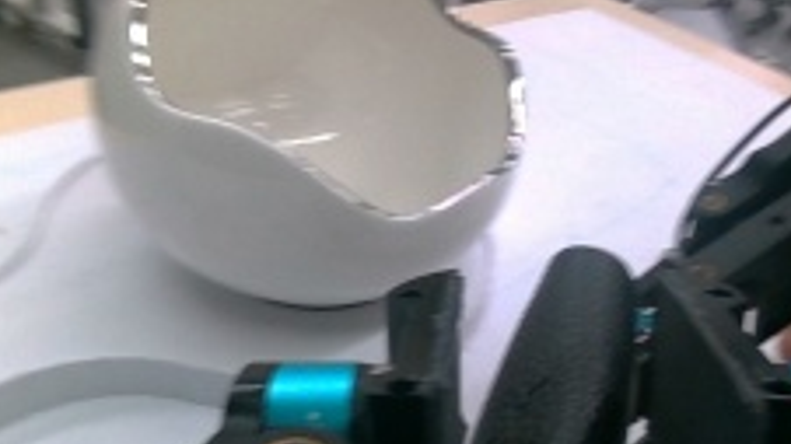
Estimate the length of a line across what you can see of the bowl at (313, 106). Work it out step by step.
Actual size: about 12.3 cm
Edge pixels: (102, 21), (496, 210)
Apparent size = sqrt((496 - 102)^2 + (210 - 21)^2) = 437 px
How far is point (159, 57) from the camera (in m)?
0.231
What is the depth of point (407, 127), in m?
0.288
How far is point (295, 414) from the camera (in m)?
0.083
